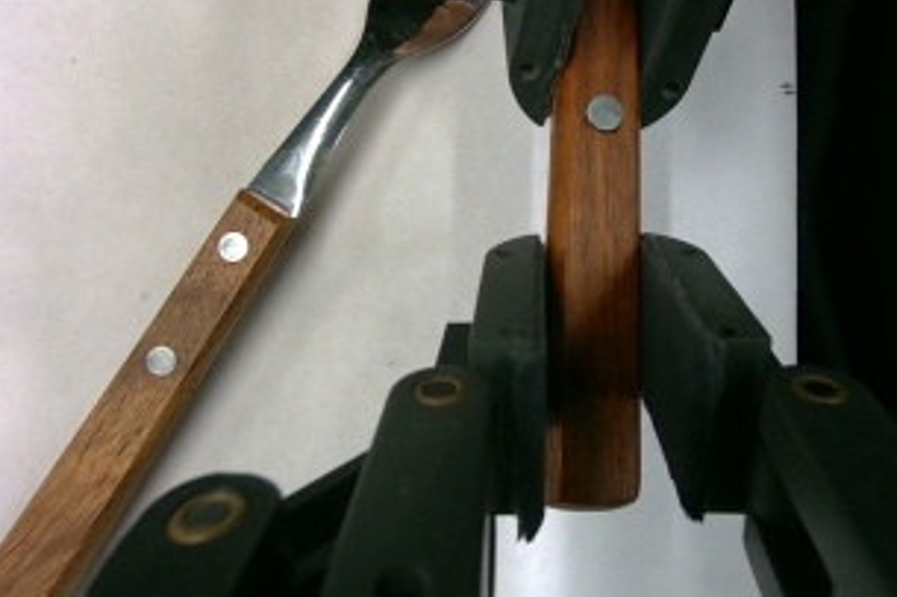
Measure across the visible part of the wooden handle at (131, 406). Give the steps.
Real size ≈ 1.4 cm
Edges: (107, 390), (168, 431)
Apparent size = √((168 - 107)² + (431 - 390)²) = 73 px
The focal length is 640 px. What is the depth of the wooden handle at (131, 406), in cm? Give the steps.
Distance from the camera = focal length · real size / apparent size = 640 · 1.4 / 73 = 12.3 cm
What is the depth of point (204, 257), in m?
0.126
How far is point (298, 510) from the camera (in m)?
0.060
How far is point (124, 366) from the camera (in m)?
0.125
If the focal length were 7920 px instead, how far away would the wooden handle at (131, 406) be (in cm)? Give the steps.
Distance from the camera = focal length · real size / apparent size = 7920 · 1.4 / 73 = 151.9 cm
